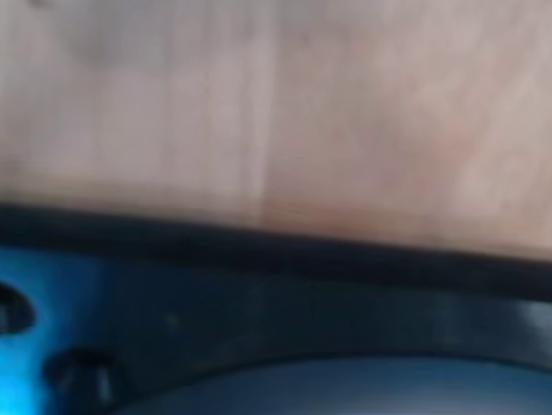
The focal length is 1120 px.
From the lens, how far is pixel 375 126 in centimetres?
12.5

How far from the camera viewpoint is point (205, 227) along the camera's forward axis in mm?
139

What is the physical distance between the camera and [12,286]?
14.2 centimetres

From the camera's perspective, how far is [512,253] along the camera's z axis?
0.139 m

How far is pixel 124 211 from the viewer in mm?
138

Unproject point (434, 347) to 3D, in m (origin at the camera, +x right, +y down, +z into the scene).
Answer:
(0.020, 0.018, 0.144)

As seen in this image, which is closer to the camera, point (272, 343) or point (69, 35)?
point (69, 35)

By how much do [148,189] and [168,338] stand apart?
0.075 ft

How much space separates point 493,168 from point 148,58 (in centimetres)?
4.1

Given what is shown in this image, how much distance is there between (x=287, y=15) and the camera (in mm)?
114

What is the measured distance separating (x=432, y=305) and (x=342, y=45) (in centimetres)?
3.9

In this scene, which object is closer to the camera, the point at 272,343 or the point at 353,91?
the point at 353,91

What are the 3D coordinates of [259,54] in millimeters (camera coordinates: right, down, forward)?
(-2, -16, 118)

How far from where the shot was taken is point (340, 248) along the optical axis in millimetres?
140

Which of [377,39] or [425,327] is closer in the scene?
[377,39]

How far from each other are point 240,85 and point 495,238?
3.8 cm

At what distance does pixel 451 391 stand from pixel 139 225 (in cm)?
4.3

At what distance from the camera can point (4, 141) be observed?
0.131 meters

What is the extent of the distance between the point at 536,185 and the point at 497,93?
15mm

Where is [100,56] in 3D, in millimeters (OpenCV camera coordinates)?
(-19, -16, 120)

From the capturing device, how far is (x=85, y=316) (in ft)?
0.476
